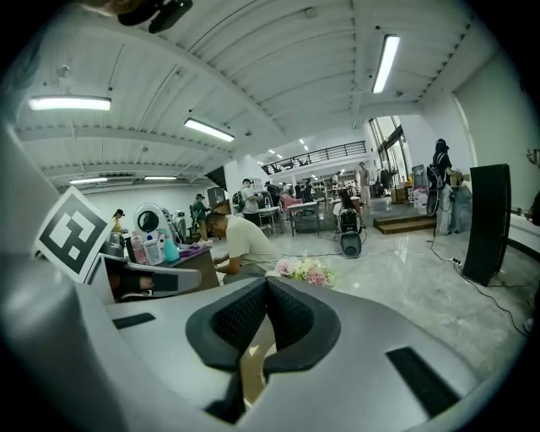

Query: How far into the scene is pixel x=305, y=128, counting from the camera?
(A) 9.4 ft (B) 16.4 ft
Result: A
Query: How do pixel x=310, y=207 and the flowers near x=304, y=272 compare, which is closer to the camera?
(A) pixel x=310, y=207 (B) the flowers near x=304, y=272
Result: B
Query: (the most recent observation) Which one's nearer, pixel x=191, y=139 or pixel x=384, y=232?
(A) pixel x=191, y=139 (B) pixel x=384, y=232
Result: B
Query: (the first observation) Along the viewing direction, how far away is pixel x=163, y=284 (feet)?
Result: 0.4 ft
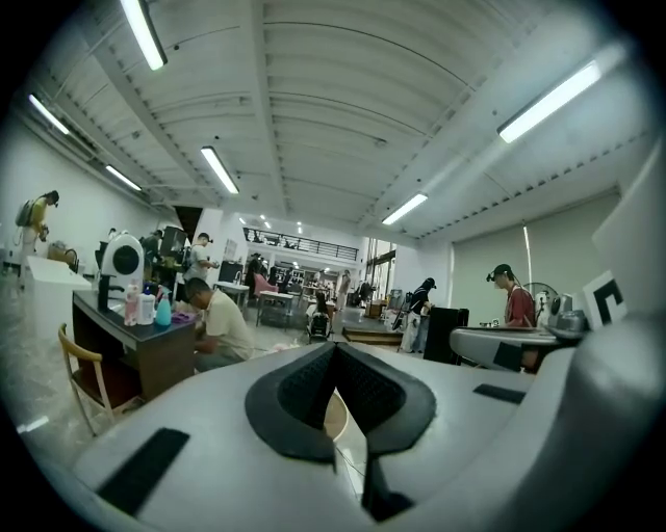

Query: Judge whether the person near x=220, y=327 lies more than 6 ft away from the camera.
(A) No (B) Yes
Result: A
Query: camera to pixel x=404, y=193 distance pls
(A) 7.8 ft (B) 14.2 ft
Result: A
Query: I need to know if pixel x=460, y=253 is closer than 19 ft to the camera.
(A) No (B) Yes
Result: B
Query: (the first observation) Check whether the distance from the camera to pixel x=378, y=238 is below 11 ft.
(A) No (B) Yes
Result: B
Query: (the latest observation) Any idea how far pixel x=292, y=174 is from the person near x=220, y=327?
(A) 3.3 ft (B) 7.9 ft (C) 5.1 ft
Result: B
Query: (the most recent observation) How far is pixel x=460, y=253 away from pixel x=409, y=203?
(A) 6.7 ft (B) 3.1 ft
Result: A
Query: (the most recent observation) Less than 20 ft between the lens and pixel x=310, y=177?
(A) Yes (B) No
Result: A
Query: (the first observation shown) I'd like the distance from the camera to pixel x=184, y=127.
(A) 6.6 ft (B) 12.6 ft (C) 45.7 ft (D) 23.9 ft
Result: A
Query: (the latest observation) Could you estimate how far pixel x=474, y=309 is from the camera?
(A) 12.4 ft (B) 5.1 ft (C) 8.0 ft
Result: C
